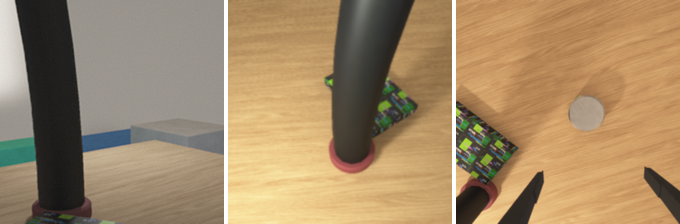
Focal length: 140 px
(1) the depth at the box seen at (471,142) in cm? Return JSON.
Solution: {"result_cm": 36.1}
(2) Tell me the distance between the camera and the spot at (458,53). Measure in cm. Return JSON.
Solution: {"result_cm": 35.3}
(3) Measure how much further back the spot at (457,129) is relative to the can seen at (586,113). Measure in cm. Return JSON.
Solution: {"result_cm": 5.0}
(4) how far away is the spot at (603,18) from the camera in this shot
Measure in cm. Return JSON.
Solution: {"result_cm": 30.5}
(5) I'd like to know the distance between the can seen at (586,113) and the spot at (457,129). Measure in cm. Return JSON.
Solution: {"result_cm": 31.0}
(6) Checking: how far is the spot at (612,157) from my camera right now in cm? Return JSON.
Solution: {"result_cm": 35.7}
(7) dist the spot at (676,87) to the spot at (565,118) in cm? Return JSON.
Solution: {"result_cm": 28.4}
(8) Say how far the box seen at (471,142) is from the spot at (458,53). Measure in cm. Return JSON.
Solution: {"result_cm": 21.1}
